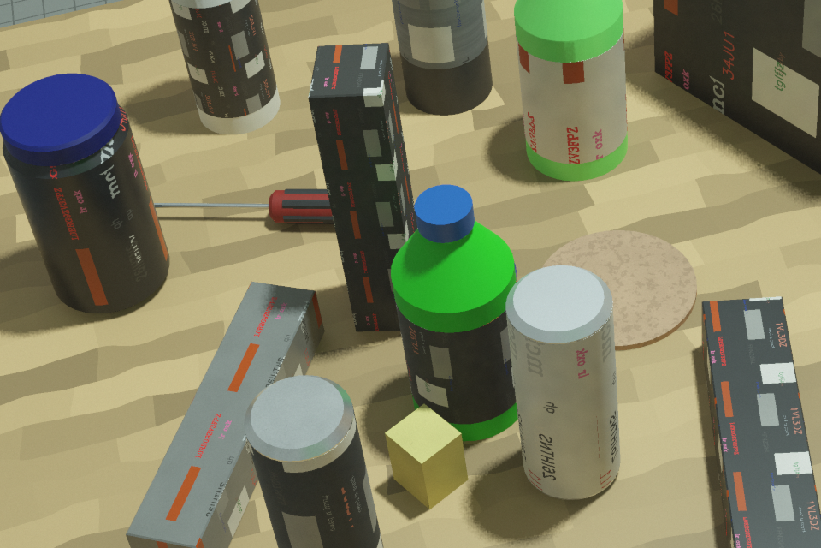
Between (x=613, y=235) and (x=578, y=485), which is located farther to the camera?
(x=613, y=235)

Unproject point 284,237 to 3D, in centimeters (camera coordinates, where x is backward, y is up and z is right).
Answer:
(-111.0, 2.3, -8.1)

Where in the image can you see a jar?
(85, 192)

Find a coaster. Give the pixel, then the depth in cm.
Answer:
(636, 282), 104.2 cm

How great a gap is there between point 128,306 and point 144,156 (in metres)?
0.148

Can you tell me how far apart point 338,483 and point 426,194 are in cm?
16.1

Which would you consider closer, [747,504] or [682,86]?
[747,504]

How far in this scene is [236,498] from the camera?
3.102ft

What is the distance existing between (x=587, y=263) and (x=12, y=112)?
13.88 inches

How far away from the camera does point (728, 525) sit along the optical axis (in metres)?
0.893

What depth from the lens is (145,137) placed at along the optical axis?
119.7 centimetres

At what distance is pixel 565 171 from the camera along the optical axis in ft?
3.646

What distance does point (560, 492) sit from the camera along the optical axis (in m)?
0.932

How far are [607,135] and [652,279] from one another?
107mm

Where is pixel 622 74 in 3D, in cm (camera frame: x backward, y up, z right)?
(-107.9, 12.3, 13.1)

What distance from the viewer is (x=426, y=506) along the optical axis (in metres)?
0.948

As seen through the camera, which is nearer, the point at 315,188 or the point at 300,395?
the point at 300,395

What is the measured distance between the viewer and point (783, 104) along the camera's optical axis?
3.560 ft

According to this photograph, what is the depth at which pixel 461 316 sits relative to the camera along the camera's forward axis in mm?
904
